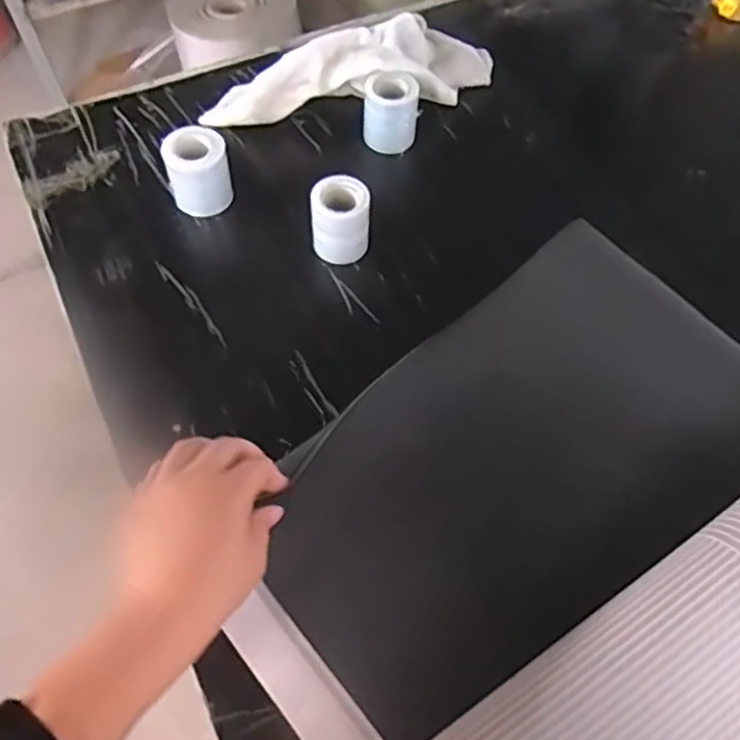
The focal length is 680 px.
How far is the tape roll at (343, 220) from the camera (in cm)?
65.1
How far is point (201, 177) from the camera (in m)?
0.649
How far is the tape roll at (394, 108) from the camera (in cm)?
73.1
